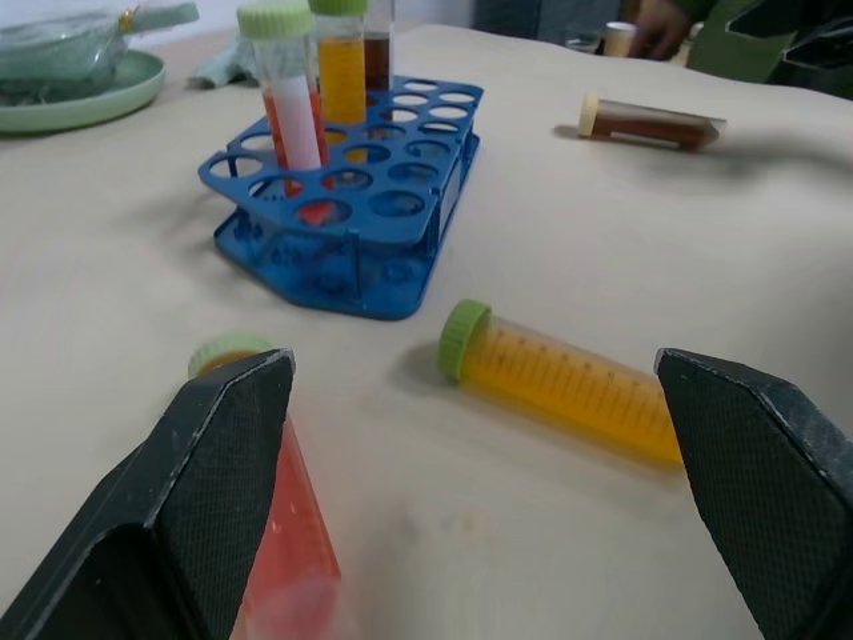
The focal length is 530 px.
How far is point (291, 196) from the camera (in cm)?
27.1
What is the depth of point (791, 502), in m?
0.065
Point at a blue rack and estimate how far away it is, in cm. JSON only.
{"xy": [344, 236], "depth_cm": 23.7}
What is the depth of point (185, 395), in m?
0.073
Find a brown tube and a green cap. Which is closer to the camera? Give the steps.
Brown tube: at (605, 119), depth ≈ 43.6 cm
Green cap: at (467, 316), depth ≈ 21.5 cm
Depths: 21.5 < 43.6
Closer: green cap
